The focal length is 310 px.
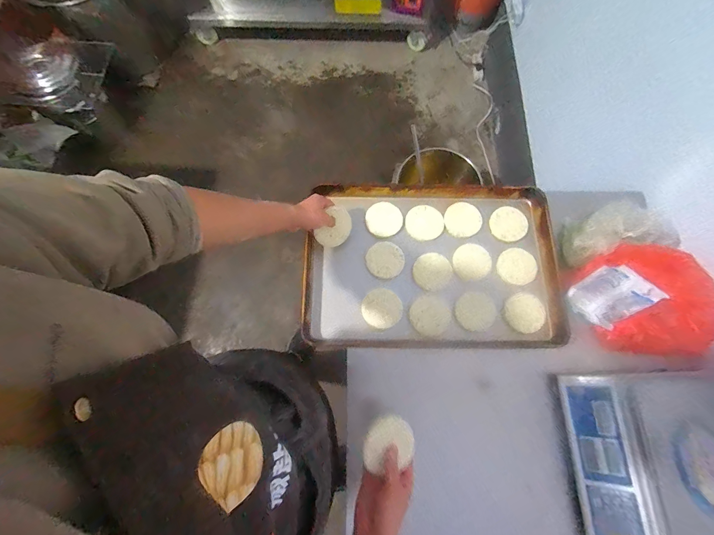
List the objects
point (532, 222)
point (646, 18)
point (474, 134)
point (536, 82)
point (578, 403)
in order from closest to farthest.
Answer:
point (578, 403)
point (532, 222)
point (646, 18)
point (536, 82)
point (474, 134)

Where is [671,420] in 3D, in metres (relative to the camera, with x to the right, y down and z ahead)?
(0.643, 0.313, 0.642)

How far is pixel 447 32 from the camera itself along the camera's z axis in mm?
1984

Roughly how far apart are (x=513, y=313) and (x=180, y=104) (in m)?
2.264

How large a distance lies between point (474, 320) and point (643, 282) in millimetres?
337

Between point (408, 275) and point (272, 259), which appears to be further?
point (272, 259)

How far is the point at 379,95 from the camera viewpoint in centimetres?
205.9

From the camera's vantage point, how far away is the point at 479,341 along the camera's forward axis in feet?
2.406

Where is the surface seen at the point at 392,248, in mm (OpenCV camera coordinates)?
(88, -48, 776)

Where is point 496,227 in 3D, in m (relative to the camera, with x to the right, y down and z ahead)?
(0.360, -0.104, 0.809)

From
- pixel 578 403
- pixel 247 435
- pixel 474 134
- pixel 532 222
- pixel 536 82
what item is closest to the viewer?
pixel 247 435

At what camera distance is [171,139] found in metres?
2.025

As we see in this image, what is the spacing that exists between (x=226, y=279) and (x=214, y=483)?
1450 mm

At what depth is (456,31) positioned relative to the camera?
1.977 meters

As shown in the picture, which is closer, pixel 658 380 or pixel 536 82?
pixel 658 380

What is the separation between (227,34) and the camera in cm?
196.5

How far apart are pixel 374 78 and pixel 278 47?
647mm

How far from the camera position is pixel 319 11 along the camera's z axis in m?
1.891

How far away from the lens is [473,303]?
2.489 ft

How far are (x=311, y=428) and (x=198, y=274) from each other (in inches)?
53.57

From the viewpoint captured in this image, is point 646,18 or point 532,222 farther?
point 646,18

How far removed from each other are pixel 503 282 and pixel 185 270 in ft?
4.954

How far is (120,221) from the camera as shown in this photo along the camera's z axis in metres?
0.315
